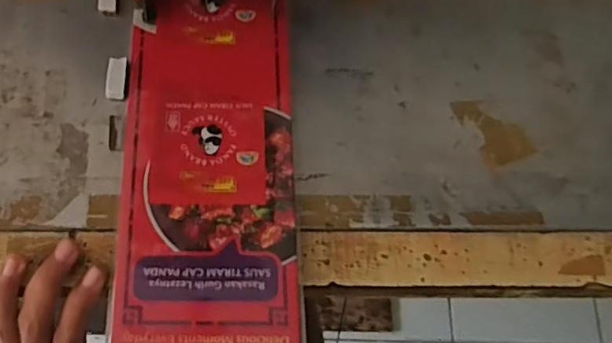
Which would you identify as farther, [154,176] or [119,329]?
[154,176]

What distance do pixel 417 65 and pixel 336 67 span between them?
53 mm

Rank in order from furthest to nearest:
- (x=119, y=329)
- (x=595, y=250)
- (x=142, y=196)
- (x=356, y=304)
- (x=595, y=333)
(x=595, y=333) → (x=356, y=304) → (x=595, y=250) → (x=142, y=196) → (x=119, y=329)

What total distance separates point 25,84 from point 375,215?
240 millimetres

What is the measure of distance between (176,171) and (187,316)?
90mm

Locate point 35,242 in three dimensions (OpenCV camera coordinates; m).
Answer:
(-0.162, 0.043, 0.336)

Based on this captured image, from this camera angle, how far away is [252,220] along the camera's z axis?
1.155 feet

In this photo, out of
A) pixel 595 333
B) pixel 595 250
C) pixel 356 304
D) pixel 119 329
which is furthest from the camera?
pixel 595 333

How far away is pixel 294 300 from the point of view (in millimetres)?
334

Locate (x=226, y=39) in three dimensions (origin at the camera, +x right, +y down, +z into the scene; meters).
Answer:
(-0.055, -0.088, 0.403)

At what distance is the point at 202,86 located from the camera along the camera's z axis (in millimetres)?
386

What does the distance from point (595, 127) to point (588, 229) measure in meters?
0.070

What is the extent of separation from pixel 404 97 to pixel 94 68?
204 mm

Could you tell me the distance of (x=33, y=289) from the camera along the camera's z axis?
0.320 metres

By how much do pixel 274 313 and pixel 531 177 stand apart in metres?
0.183

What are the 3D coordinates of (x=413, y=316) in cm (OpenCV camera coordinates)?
(21.6, 30.1, 125.9)

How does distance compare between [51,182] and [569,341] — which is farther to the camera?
[569,341]

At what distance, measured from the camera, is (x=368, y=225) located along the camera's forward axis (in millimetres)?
367

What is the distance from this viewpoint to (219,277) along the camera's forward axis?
13.18 inches

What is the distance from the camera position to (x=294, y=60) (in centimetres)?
40.2

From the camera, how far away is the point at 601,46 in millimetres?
440

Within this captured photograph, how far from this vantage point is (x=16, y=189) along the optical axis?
341 mm

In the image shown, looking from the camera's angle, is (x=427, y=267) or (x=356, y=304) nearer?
(x=427, y=267)
